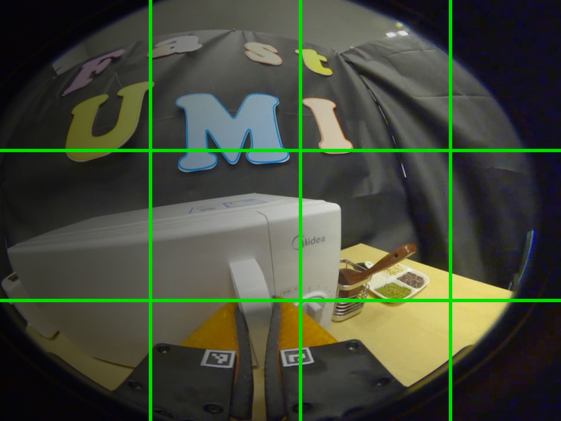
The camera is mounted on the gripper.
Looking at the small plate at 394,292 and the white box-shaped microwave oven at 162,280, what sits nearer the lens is the white box-shaped microwave oven.
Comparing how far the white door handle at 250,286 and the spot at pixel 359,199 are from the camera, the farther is the spot at pixel 359,199.
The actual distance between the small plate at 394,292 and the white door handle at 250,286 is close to 15.5 in.
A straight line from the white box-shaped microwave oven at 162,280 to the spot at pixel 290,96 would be 30.9 in long.
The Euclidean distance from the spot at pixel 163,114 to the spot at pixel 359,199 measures 30.6 in.
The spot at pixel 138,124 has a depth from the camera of 15.2 in.
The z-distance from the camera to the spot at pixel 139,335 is 3.9 in.
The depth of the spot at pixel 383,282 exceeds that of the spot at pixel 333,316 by 3.5 in.
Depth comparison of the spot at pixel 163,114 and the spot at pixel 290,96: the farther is the spot at pixel 290,96.
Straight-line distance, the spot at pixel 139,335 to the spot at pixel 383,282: 19.3 in.
